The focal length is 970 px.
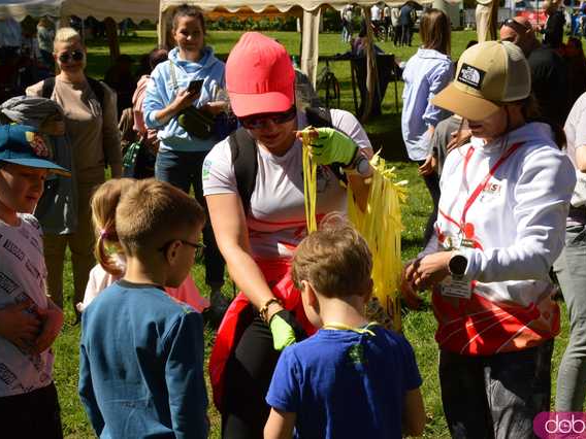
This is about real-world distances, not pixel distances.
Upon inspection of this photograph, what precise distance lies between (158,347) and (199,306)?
1326 millimetres

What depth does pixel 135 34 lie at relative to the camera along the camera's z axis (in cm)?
4573

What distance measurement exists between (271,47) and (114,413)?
134 cm

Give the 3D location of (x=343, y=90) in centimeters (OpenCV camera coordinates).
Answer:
(111, -286, 2141)

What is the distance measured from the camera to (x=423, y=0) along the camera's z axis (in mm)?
11899

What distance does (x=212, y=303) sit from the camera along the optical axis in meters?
6.57

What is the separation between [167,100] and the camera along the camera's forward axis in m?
6.78

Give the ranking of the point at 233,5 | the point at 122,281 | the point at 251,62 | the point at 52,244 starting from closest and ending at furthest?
the point at 122,281 → the point at 251,62 → the point at 52,244 → the point at 233,5

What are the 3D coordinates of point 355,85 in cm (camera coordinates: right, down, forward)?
(117, -253, 1818)

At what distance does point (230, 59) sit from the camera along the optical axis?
3.39 m

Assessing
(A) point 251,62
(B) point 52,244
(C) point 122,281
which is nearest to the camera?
(C) point 122,281

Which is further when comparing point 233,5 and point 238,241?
point 233,5

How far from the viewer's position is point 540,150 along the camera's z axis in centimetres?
304

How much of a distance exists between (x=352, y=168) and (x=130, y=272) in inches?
36.3

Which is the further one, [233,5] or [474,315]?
[233,5]

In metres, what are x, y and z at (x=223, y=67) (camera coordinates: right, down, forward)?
(-0.50, -1.10, 7.02)

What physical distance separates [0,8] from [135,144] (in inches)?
394

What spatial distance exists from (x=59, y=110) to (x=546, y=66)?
304cm

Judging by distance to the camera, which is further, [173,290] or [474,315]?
[173,290]

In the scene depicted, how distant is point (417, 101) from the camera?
27.6 feet

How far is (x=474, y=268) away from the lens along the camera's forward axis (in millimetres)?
2958

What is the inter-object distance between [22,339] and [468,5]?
4370 cm

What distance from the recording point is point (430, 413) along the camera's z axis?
16.0 ft
